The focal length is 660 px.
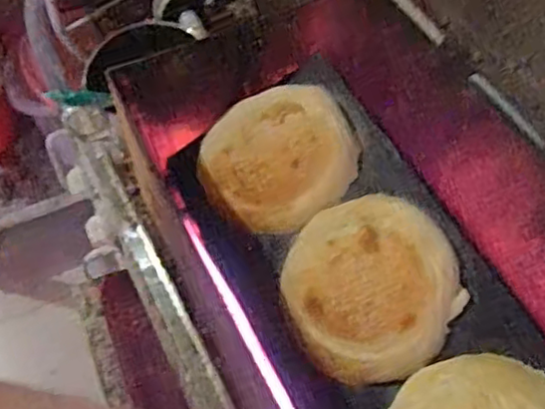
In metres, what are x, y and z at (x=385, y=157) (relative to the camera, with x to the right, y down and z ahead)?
(0.098, -0.041, 0.578)

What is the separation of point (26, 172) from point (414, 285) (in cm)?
103.2

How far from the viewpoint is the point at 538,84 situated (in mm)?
534

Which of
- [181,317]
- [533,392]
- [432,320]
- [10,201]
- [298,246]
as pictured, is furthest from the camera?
[10,201]

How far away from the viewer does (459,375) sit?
1.541 feet

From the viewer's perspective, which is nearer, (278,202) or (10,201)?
(278,202)

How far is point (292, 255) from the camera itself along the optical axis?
0.557m

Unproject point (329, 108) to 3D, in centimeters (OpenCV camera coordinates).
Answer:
(5.1, -8.7, 59.6)

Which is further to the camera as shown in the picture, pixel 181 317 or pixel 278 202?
pixel 181 317

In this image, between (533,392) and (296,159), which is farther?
(296,159)

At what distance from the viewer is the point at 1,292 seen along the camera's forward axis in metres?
1.413

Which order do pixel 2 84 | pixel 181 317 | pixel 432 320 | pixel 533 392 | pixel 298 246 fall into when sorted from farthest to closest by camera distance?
pixel 2 84 → pixel 181 317 → pixel 298 246 → pixel 432 320 → pixel 533 392

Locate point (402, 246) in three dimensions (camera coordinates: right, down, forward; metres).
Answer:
(0.100, 0.033, 0.512)

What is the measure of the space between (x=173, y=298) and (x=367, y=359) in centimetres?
24.9

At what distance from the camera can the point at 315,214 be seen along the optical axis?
0.576 m

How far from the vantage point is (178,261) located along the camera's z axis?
67.6cm

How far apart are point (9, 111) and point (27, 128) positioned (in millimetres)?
48

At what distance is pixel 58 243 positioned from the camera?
4.461 feet

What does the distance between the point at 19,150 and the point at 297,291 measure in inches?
36.35

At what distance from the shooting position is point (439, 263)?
499mm

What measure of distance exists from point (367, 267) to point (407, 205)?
0.065m

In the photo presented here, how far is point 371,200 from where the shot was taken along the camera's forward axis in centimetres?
55.9

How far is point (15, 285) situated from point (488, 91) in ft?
3.764
